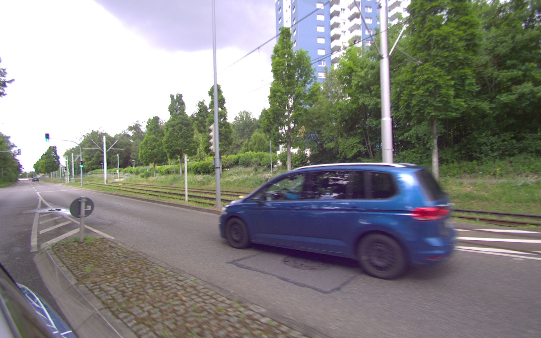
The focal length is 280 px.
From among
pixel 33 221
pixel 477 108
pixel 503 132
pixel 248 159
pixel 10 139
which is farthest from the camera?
pixel 10 139

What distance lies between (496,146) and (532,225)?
15.9 m

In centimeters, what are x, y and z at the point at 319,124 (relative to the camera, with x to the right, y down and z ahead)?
(454, -363, 2410)

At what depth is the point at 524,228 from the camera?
10.0 ft

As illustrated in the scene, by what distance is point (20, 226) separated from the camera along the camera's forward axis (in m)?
9.18

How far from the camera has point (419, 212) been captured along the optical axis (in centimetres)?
361

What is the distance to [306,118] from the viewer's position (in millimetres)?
24023

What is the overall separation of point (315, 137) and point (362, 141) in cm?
468

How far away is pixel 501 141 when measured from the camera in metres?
15.9

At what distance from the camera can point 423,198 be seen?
3697 mm

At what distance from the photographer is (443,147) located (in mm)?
18304

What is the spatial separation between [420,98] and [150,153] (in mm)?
38089

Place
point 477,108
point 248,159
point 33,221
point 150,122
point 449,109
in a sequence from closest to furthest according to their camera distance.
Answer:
1. point 33,221
2. point 449,109
3. point 477,108
4. point 248,159
5. point 150,122

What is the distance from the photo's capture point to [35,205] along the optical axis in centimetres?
1697

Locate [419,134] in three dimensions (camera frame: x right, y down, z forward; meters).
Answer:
(8.82, -1.90, 16.18)

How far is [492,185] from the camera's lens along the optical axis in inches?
129

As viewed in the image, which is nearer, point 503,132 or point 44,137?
point 503,132

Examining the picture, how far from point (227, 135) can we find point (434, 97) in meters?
19.0

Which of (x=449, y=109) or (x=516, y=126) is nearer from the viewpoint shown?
(x=449, y=109)

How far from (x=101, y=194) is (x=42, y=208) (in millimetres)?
8064

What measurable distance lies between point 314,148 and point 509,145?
1259 cm

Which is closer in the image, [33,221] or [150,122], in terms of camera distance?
[33,221]

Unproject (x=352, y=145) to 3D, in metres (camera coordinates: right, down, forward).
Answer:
(6.62, -1.66, 21.63)
